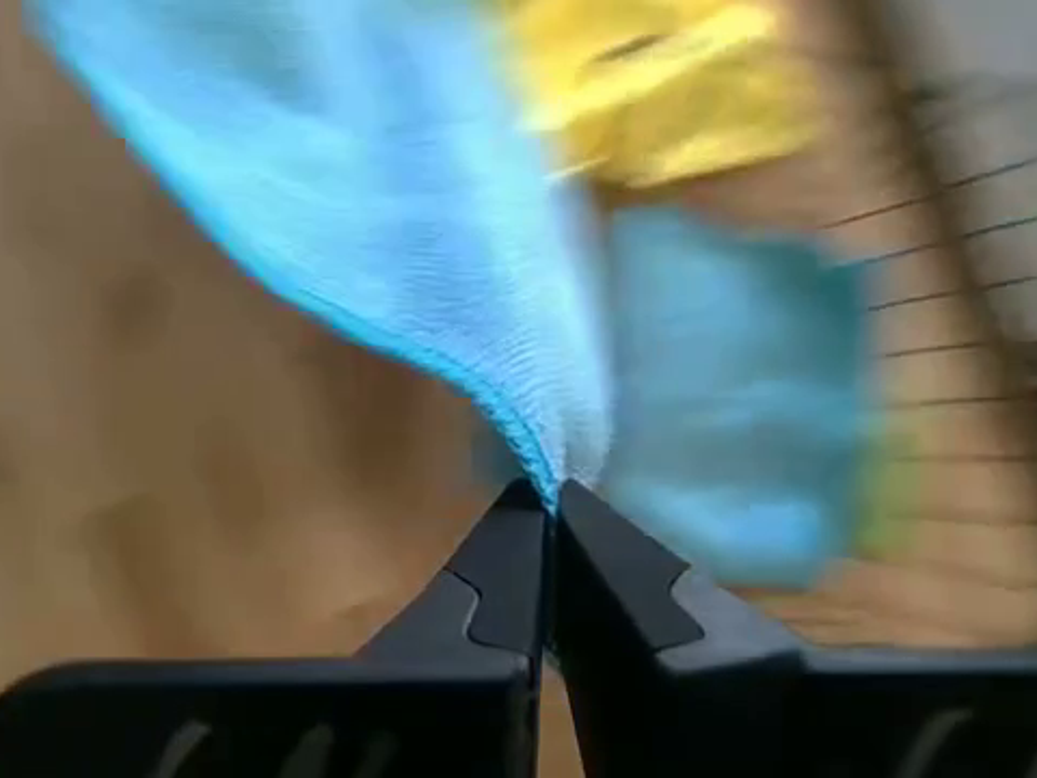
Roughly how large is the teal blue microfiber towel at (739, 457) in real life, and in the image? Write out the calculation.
Real size ≈ 22.4 cm
Edge pixels: (736, 582), (745, 238)
Size in the image = √((745 − 736)² + (582 − 238)²) = 344 px
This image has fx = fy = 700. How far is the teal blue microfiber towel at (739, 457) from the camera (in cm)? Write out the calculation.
Depth = focal length × real size ÷ size in the image = 700 × 22.4 ÷ 344 = 45.6 cm
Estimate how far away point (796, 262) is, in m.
0.471
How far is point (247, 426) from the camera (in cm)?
39.3
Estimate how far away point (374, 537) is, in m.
0.400
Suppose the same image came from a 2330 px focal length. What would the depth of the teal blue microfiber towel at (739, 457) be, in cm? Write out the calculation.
Depth = focal length × real size ÷ size in the image = 2330 × 22.4 ÷ 344 = 151.7 cm
